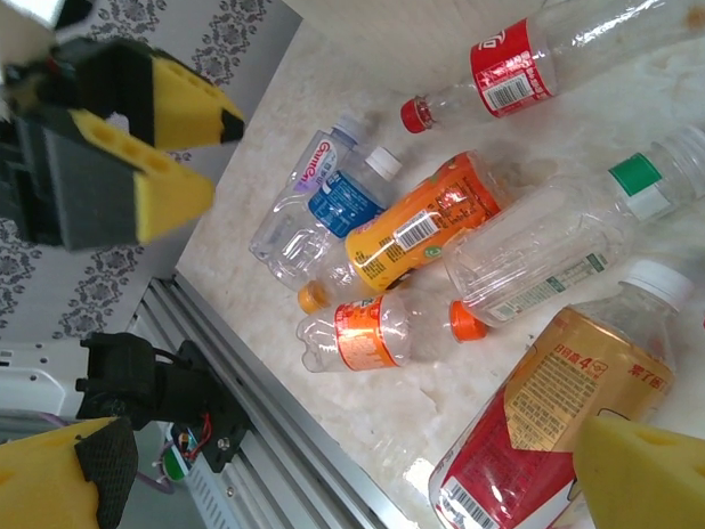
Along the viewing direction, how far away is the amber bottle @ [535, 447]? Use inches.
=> 8.9 inches
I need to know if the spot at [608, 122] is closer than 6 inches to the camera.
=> no
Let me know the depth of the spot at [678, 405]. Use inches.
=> 9.6 inches
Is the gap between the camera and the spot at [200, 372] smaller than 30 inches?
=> yes
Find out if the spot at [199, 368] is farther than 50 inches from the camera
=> no
